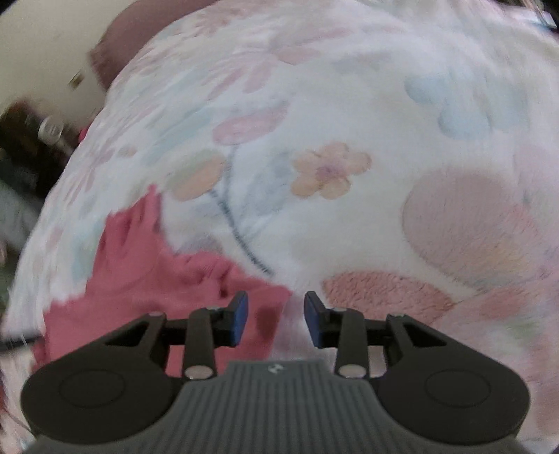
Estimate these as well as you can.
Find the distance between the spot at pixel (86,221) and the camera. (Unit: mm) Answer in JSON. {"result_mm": 435}
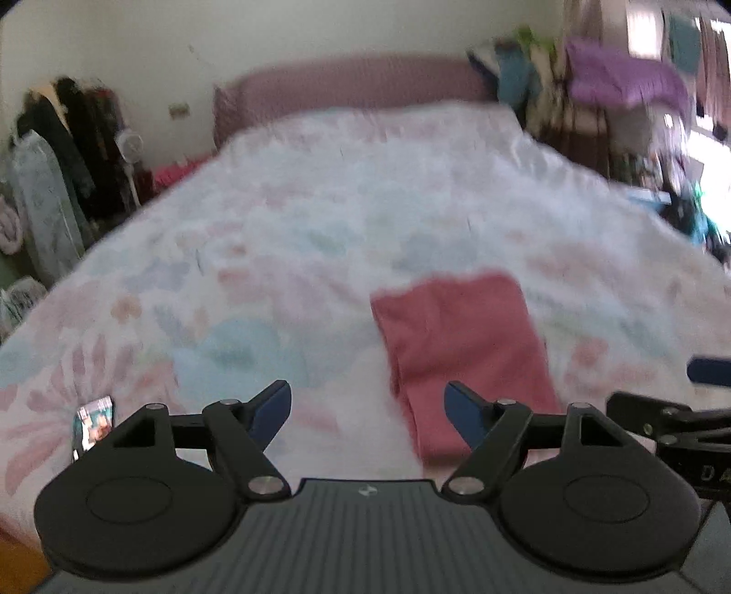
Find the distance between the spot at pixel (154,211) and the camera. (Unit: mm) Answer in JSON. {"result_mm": 1027}
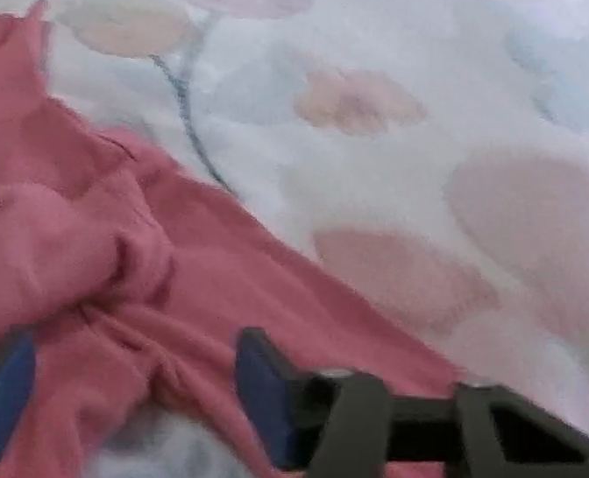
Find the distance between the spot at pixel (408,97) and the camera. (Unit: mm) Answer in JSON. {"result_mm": 392}
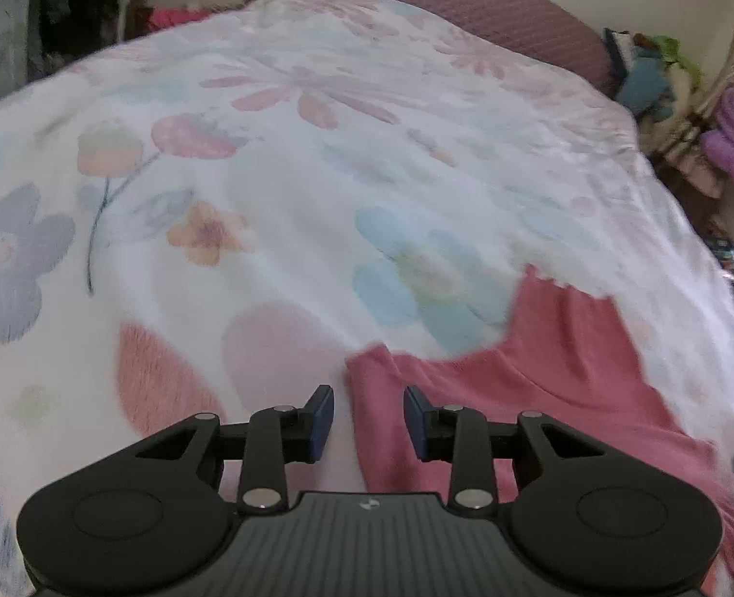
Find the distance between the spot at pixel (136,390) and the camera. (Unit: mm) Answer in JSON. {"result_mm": 161}
